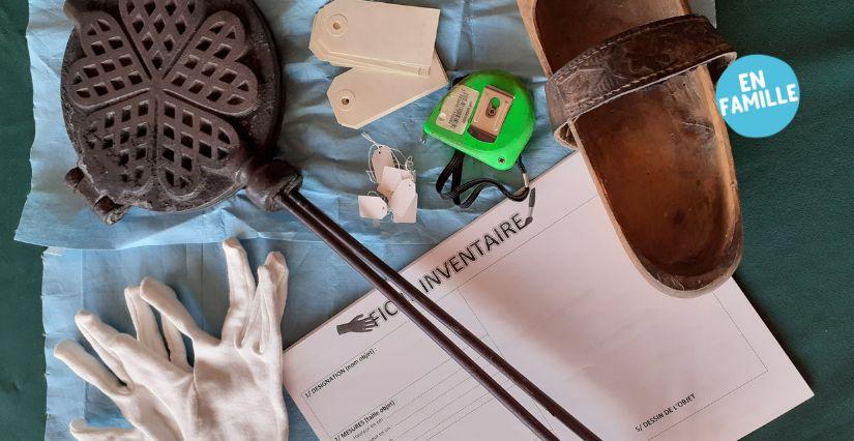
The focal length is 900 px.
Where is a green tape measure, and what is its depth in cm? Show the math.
Position in the image: (483, 130)
Edge pixels: (468, 206), (496, 70)
Apparent size = √((496 − 468)² + (206 − 70)²) = 139 px
True size ≈ 9.2 cm
Distance from the camera = focal length × true size ÷ apparent size = 900 × 9.2 ÷ 139 = 59.6 cm
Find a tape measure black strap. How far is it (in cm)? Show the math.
Position in the image: (473, 183)
Edge pixels: (436, 180), (529, 190)
Apparent size = √((529 − 436)² + (190 − 180)²) = 94 px
True size ≈ 6.4 cm
Distance from the camera = focal length × true size ÷ apparent size = 900 × 6.4 ÷ 94 = 61.3 cm
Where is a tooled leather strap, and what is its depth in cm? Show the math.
Position in the image: (632, 65)
Edge pixels: (550, 100), (715, 30)
Apparent size = √((715 − 550)² + (100 − 30)²) = 179 px
True size ≈ 10.3 cm
Distance from the camera = focal length × true size ÷ apparent size = 900 × 10.3 ÷ 179 = 51.8 cm
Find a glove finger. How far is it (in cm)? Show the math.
Position in the image: (237, 290)
Edge pixels: (236, 239), (237, 340)
Apparent size = √((237 − 236)² + (340 − 239)²) = 101 px
True size ≈ 7.0 cm
Distance from the camera = focal length × true size ÷ apparent size = 900 × 7.0 ÷ 101 = 62.4 cm
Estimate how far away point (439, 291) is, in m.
0.627
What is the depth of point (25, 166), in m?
0.663
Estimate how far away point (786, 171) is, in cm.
61.1
